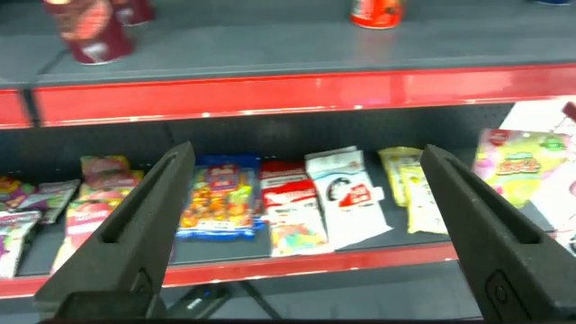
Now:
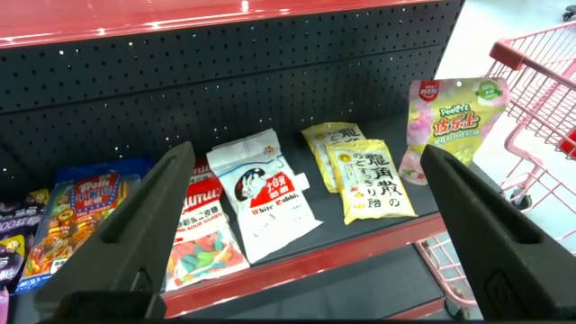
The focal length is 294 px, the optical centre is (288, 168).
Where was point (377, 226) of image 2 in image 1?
[436, 239]
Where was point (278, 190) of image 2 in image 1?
[359, 197]
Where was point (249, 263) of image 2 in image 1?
[334, 248]
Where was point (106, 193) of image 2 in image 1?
[230, 179]
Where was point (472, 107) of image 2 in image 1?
[535, 156]
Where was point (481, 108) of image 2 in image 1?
[544, 158]
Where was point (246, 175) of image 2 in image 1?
[334, 182]
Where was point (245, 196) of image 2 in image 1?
[334, 198]
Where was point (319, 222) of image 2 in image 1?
[390, 228]
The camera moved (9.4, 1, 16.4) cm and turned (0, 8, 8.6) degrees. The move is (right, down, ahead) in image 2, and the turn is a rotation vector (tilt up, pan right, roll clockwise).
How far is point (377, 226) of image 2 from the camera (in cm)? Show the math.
In image 1: (436, 239)
Lens distortion: small
With the camera's turn undone = (436, 239) rotated by (0, -8, -8.6) degrees = (396, 216)
Disparity in x = 396 - 377 = 19 px
Pixels from centre = 396 - 288 = 108 px
Depth = (focal length × move right - pixels from centre × move ahead) / disparity = (294 × 9.4 - 108 × 16.4) / 19 = (2763.6 - 1771.2) / 19 = 992.4 / 19 = 52.2 cm
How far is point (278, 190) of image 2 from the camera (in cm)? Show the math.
In image 1: (359, 197)
Lens distortion: small
With the camera's turn undone = (359, 197) rotated by (0, -8, -8.6) degrees = (320, 189)
Disparity in x = 320 - 278 = 42 px
Pixels from centre = 320 - 288 = 32 px
Depth = (focal length × move right - pixels from centre × move ahead) / disparity = (294 × 9.4 - 32 × 16.4) / 42 = (2763.6 - 524.8) / 42 = 2238.8 / 42 = 53.3 cm
